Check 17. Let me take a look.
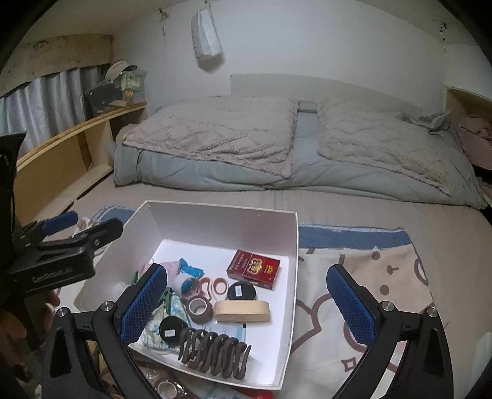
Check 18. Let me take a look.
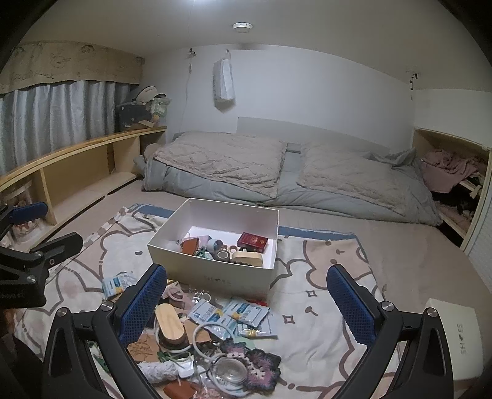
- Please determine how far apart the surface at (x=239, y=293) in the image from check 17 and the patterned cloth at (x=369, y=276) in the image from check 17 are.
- roughly 0.264 m
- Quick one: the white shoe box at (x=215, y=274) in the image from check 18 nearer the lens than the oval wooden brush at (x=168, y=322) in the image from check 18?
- nope
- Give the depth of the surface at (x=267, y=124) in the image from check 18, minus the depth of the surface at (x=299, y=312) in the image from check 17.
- 0.904 m
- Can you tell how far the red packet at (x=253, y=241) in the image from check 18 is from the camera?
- roughly 0.596 m
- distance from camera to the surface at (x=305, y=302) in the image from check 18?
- roughly 0.416 m
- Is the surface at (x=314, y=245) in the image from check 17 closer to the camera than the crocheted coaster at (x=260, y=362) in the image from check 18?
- nope
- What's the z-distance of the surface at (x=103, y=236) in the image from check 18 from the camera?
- roughly 0.519 m
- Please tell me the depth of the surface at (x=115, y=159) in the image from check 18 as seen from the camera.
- roughly 1.057 m
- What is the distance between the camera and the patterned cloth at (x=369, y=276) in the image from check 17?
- roughly 0.314 m
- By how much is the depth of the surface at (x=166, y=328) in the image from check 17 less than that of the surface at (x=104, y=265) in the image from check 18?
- 0.191 m
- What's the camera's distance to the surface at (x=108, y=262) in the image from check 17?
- roughly 0.258 m
